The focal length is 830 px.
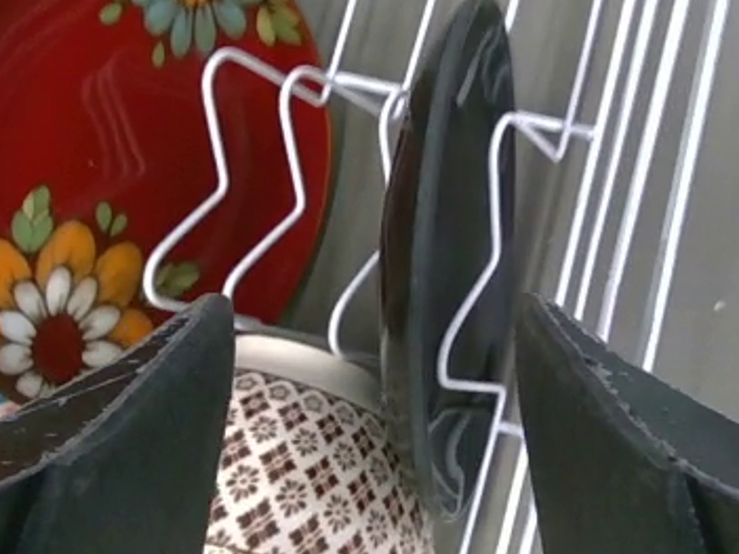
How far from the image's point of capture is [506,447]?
31.3 cm

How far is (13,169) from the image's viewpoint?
22.3 cm

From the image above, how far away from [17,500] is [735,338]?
0.29 m

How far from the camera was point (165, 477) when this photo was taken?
0.11m

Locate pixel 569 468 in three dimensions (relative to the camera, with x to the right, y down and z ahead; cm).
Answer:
(2.6, 2.5, 10.9)

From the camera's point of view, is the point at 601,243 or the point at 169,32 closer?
the point at 169,32

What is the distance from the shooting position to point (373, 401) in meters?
0.23

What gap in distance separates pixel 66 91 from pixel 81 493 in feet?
0.58

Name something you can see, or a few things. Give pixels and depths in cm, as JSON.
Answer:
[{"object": "beige bowl", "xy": [321, 498], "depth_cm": 20.9}, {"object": "black plate", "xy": [449, 234], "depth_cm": 20.3}]

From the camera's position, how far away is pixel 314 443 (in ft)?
0.70

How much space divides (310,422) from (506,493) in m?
0.12

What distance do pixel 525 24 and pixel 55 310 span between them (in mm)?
199

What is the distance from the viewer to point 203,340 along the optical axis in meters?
0.13

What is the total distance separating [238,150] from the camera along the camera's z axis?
277 millimetres

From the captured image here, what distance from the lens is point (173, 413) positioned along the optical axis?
0.11m

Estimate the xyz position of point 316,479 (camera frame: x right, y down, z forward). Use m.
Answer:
(-0.013, 0.049, 0.210)

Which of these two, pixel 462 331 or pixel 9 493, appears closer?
pixel 9 493

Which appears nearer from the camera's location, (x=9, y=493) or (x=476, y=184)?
(x=9, y=493)
